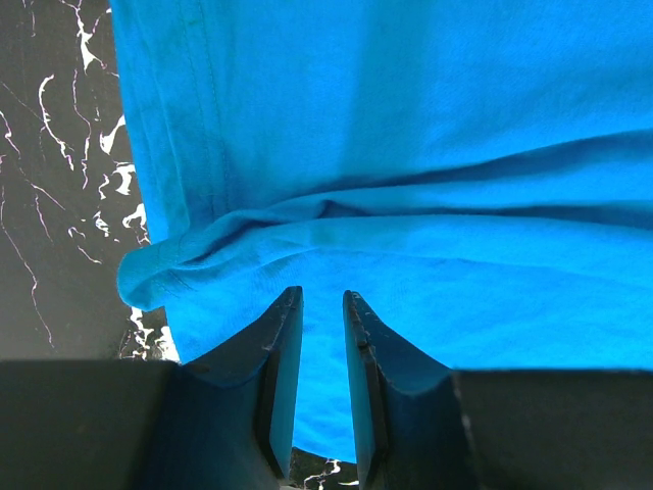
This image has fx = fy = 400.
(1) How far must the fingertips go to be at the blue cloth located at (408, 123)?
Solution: About 71 mm from the blue cloth located at (408, 123).
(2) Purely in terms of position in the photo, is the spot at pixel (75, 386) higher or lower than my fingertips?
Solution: In the photo, the spot at pixel (75, 386) appears lower than the fingertips.
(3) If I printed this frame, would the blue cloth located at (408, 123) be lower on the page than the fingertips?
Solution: No.
